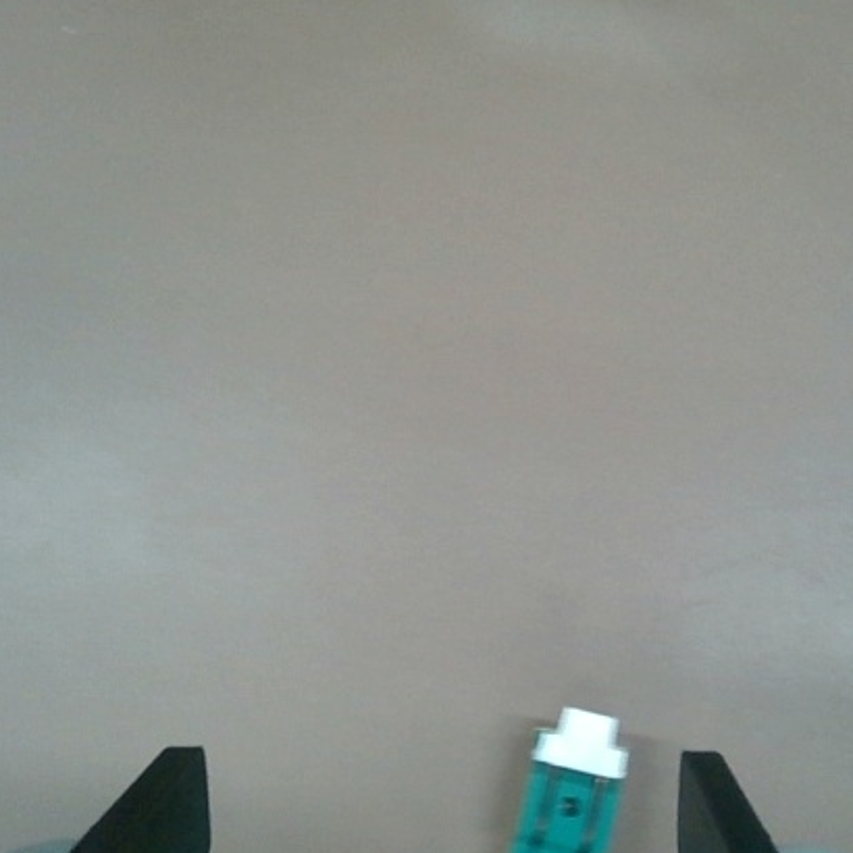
distance from camera to the boxy teal-green plastic load switch? Reply in plain English.
Around 14.5 inches.
Before grasping the boxy teal-green plastic load switch, what lateral and vertical alignment move is needed? Reply in plain English.
Move the gripper 1.8 inches right and 3.8 inches down.
